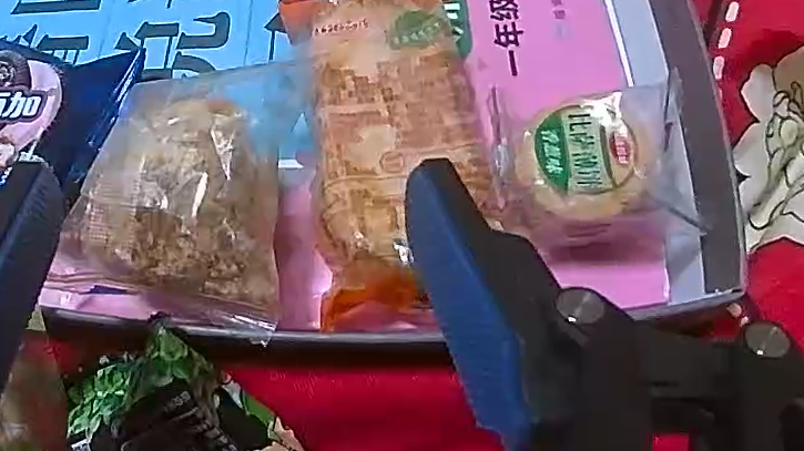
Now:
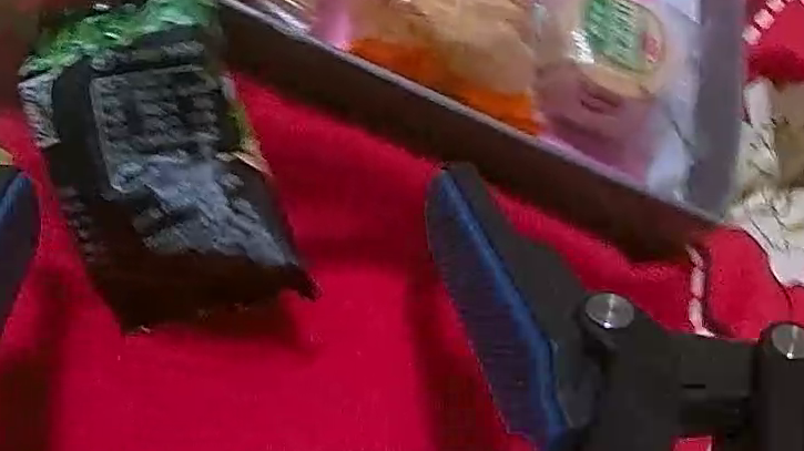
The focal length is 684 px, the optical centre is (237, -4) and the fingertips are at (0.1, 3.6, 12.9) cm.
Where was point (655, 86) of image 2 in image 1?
[638, 191]
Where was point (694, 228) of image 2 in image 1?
[716, 315]
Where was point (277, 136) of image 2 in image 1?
[298, 405]
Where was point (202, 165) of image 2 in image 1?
out of view
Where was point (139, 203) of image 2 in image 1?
out of view
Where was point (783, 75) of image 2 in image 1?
[774, 54]
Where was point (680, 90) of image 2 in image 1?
[663, 175]
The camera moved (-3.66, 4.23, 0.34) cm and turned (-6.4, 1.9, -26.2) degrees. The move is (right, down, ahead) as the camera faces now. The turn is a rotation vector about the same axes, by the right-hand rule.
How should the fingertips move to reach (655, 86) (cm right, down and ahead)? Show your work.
Same point in image 1: (638, 191)
Lens distortion: too large to triangulate
Estimated depth ≈ 13.6 cm
Right of the camera ≈ 9.7 cm
Down from the camera ≈ 2.1 cm
Offset = (right, down, depth) - fingertips = (9.7, 2.1, 13.6) - (0.1, 3.6, 12.9) = (9.6, -1.5, 0.7) cm
Is that point where the fingertips would close? no
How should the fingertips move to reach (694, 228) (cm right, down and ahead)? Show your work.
Same point in image 1: (716, 315)
Lens distortion: too large to triangulate
Estimated depth ≈ 11.6 cm
Right of the camera ≈ 9.8 cm
Down from the camera ≈ 5.0 cm
Offset = (right, down, depth) - fingertips = (9.8, 5.0, 11.6) - (0.1, 3.6, 12.9) = (9.7, 1.4, -1.3) cm
Is that point where the fingertips would close? no
